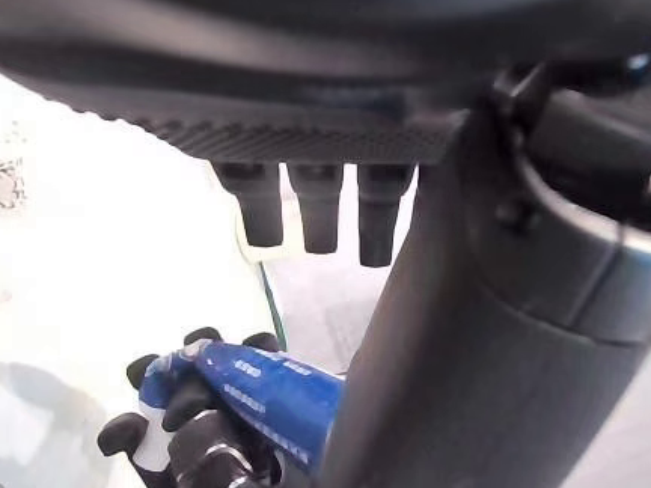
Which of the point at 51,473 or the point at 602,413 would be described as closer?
the point at 602,413

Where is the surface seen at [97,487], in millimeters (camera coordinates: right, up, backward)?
(-139, -149, -282)

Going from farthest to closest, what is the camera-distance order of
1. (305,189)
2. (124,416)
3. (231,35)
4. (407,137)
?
(124,416) > (305,189) > (407,137) > (231,35)

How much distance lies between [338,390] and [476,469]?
81 millimetres

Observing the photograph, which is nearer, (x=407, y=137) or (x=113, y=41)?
(x=113, y=41)

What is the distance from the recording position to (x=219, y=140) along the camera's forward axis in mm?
82

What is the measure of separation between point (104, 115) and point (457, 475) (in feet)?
0.24

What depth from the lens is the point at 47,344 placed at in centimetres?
27.3

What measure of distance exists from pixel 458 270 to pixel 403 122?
0.02 m

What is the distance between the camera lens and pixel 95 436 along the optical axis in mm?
291

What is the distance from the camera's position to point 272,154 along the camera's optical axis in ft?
0.28

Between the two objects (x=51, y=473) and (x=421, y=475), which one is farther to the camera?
(x=51, y=473)

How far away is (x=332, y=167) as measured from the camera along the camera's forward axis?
132mm

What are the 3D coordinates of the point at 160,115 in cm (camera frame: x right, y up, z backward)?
(-2.1, 1.7, -6.5)

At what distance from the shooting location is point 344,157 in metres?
0.09

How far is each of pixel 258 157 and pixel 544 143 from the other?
5.2 cm

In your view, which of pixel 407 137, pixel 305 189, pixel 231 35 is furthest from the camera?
pixel 305 189

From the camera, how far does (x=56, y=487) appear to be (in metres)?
0.25

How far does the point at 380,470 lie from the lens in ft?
0.24

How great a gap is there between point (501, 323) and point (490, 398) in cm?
1.2

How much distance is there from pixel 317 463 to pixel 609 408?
0.286 feet

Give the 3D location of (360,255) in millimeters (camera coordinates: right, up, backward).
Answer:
(12, -4, -152)

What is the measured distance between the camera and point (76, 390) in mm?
286
